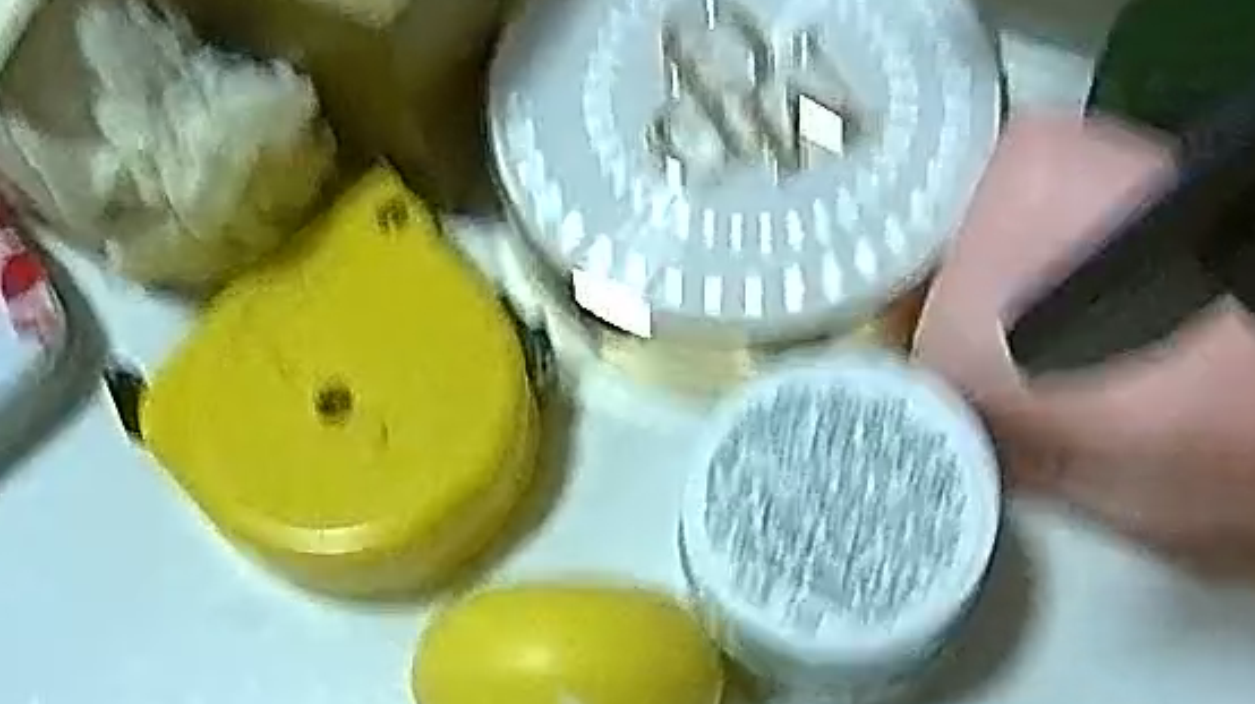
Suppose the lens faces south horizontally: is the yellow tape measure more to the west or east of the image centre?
east
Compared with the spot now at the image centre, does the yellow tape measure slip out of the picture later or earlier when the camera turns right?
earlier
